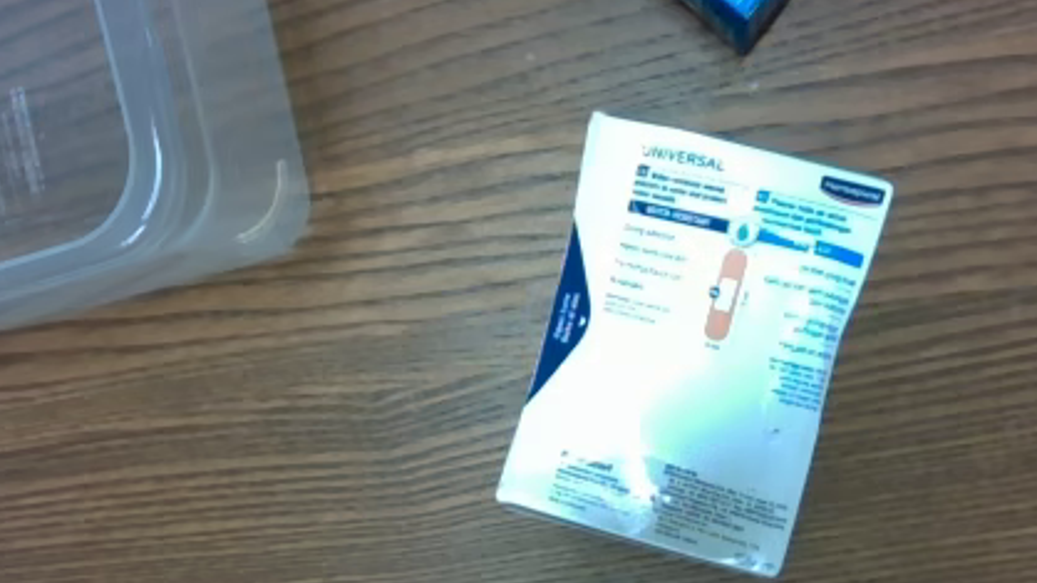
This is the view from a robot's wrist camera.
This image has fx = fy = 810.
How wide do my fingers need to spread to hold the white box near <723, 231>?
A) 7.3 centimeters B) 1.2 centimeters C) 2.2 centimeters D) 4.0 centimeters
A)
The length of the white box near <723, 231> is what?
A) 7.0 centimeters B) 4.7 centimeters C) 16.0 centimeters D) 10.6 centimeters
D)
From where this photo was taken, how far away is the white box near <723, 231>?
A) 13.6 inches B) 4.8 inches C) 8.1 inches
C)
